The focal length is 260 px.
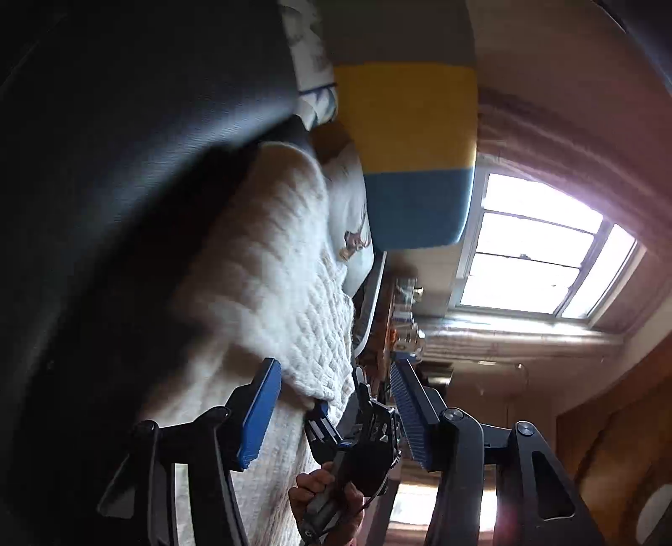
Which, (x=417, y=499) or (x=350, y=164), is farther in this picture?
(x=417, y=499)

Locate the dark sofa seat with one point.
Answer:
[125,167]

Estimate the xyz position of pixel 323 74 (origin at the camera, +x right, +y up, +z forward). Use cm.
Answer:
(-2.9, 52.6, 45.8)

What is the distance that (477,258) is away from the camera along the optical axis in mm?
1441

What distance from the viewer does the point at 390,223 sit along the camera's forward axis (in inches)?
38.92

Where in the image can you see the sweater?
[293, 303]

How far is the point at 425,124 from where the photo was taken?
666 mm

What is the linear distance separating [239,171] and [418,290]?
1.532m

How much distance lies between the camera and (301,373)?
270 millimetres

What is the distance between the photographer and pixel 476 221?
48.58 inches

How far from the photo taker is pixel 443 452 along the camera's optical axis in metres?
0.071

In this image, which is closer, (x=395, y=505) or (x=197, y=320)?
(x=197, y=320)

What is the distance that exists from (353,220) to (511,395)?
3.190 metres

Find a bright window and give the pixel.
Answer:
(534, 251)

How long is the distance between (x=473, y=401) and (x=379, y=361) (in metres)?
2.212

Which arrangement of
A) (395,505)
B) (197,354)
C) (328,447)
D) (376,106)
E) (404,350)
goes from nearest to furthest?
(197,354) → (328,447) → (376,106) → (404,350) → (395,505)

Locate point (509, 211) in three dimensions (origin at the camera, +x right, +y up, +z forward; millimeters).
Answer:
(957, 448, 1138)

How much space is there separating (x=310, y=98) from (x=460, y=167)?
1.974ft

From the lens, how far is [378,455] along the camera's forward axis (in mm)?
282

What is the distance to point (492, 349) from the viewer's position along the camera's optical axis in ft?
5.280
